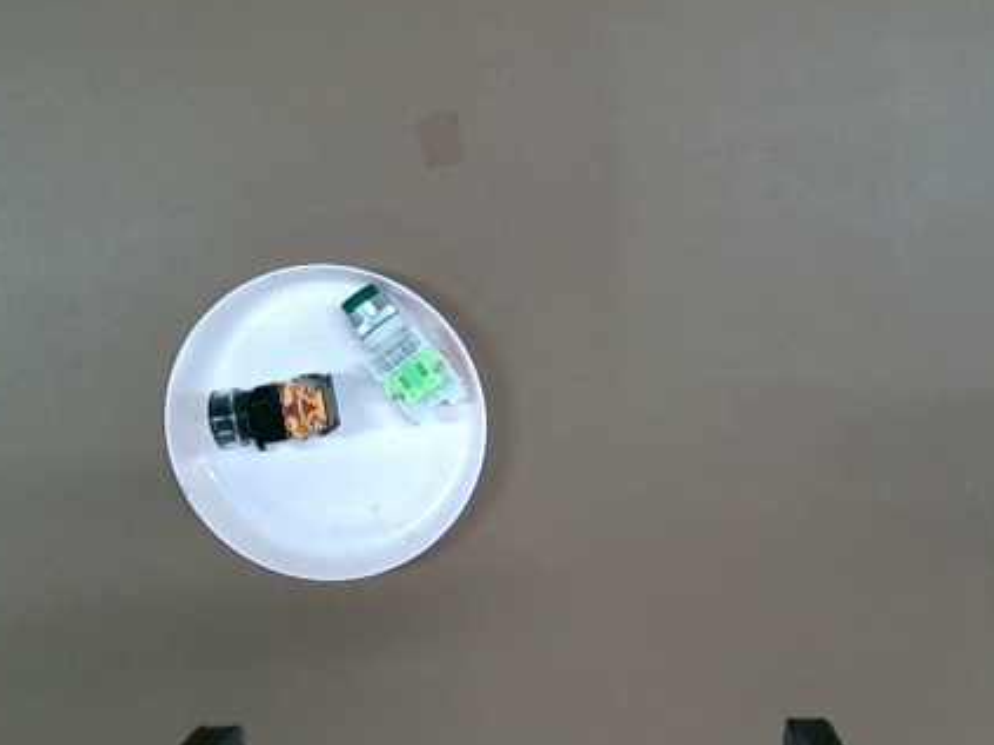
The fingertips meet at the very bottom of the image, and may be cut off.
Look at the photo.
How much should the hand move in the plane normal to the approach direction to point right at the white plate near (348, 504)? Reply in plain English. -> The sideways and vertical offset from the gripper's axis to the white plate near (348, 504) is 12.9 cm left and 3.5 cm down.
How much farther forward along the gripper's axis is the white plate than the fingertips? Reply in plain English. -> Projected onto the approach axis, the distance from the fingertips to the white plate comes to 38.2 cm.
